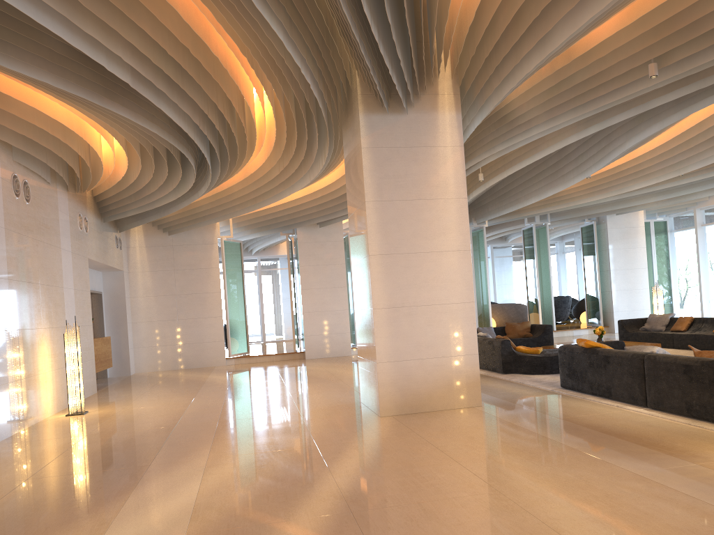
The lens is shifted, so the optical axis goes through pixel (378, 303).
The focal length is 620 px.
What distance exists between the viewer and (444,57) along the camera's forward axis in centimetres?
727

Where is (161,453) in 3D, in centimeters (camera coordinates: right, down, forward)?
(-210, 146, 598)

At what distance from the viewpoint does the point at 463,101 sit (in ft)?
26.2

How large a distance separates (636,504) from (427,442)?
2.29 metres

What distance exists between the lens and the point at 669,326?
13470mm

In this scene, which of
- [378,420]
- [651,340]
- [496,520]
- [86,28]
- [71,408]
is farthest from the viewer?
[651,340]

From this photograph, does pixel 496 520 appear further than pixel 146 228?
No

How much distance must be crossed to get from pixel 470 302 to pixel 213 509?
13.7 ft

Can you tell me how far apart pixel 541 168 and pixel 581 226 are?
293 inches

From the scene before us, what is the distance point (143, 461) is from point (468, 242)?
4.26 metres

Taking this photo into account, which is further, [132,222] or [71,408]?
[132,222]

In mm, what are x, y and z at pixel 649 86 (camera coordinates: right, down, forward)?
(3073, -2456, 7010)

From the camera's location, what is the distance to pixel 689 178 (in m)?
13.4

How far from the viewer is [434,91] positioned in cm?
735

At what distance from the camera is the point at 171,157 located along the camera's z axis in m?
10.8

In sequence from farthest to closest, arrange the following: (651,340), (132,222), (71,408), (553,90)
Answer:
(132,222), (651,340), (71,408), (553,90)

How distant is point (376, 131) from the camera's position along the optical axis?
7200 mm

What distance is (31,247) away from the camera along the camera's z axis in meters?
8.81

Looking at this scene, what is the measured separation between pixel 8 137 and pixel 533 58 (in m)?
6.46

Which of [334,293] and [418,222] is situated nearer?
[418,222]

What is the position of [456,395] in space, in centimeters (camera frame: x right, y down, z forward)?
(92, 109, 733)

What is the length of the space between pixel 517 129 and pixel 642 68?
2.20 metres

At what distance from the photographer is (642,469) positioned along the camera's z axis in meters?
4.36
